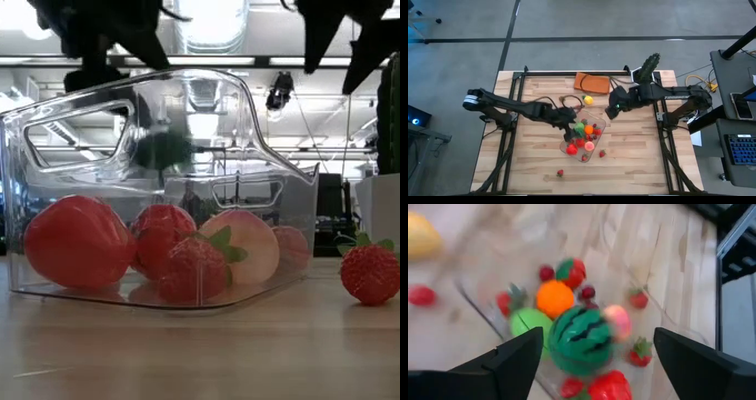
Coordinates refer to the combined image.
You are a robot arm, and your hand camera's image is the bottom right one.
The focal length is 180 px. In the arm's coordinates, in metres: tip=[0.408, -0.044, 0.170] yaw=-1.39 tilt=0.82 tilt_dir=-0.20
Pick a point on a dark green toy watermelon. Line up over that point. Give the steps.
Dark green toy watermelon: pixel (582, 339)
Where the gripper would land: (568, 350)
Gap right in the picture: about 0.011 m
Gap up in the picture: about 0.009 m
Picture right, in the arm's axes = (cos(yaw), sin(yaw)) = (cos(-1.39), sin(-1.39)) = (0.180, -0.984)
Picture up, in the arm's axes = (-sin(yaw), cos(yaw)) = (0.984, 0.180)
Move = gap right * picture right + gap up * picture up = 0.011 * (0.180, -0.984) + 0.009 * (0.984, 0.180) = (0.011, -0.009) m
Target = tip + move = (0.408, -0.044) + (0.011, -0.009) = (0.419, -0.053) m
Length of the move = sqrt(0.011^2 + (-0.009)^2) = 0.014 m
Lined up before the move (within 0.02 m)? 0.014 < 0.02, so yes
